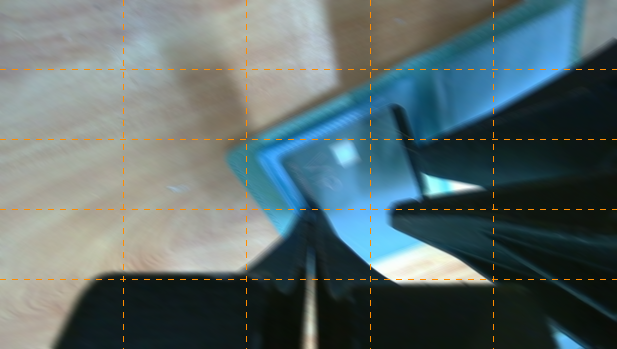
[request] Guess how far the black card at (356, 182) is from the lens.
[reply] The camera is 14.3 centimetres from the black card at (356, 182).
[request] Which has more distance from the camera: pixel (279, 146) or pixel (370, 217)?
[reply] Pixel (370, 217) is further away.
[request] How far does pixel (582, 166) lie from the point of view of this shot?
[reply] It's about 10.1 centimetres away.
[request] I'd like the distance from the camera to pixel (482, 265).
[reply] Somewhere near 11.5 centimetres.
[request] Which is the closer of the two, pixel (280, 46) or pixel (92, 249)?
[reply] Closer: pixel (280, 46)
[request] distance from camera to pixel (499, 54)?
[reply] Somewhere near 12.9 centimetres.
